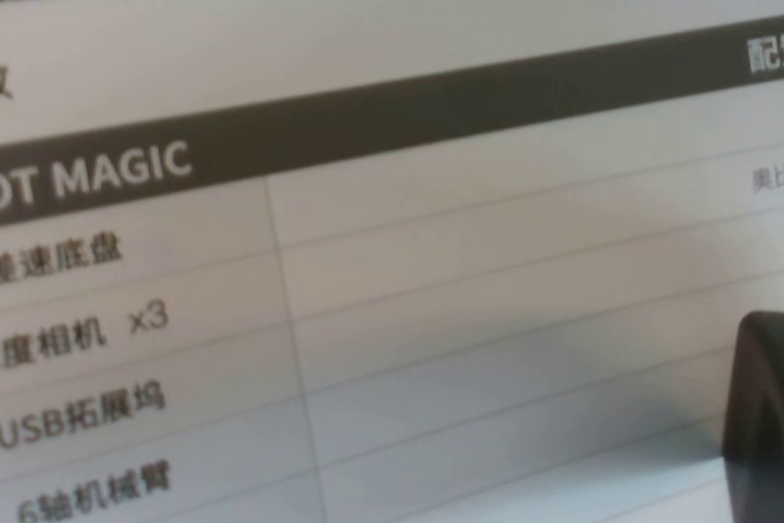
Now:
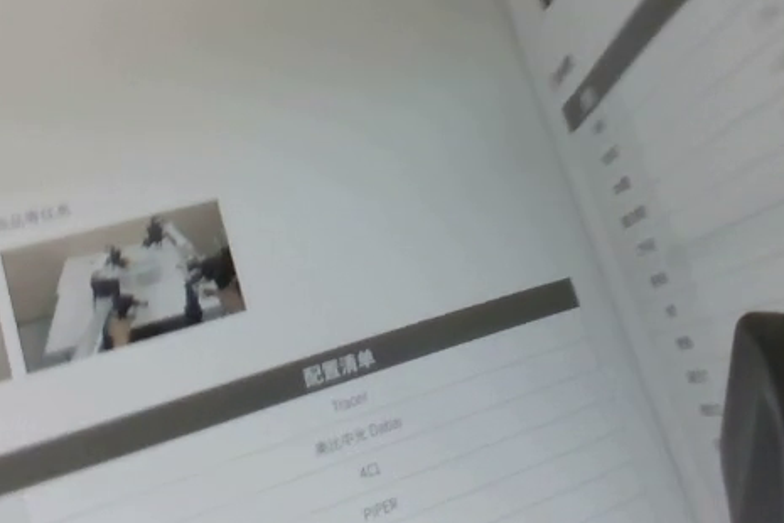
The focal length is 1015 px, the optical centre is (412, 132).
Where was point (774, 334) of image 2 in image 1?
on the gripper
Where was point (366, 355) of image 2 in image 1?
out of view
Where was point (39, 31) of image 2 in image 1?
out of view
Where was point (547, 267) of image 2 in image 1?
out of view
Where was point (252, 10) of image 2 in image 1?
out of view
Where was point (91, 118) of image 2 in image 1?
out of view
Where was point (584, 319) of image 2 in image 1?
out of view
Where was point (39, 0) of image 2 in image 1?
out of view
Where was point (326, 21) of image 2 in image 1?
out of view
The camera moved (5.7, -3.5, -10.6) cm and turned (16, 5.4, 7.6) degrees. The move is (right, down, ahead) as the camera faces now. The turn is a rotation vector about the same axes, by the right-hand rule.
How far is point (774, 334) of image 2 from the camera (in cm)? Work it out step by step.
Same point in image 1: it moves with the camera, so can't triangulate
Estimated depth: about 10.3 cm
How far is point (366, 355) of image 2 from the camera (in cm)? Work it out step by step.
Same point in image 1: out of view, so can't triangulate
Estimated depth: about 24.7 cm
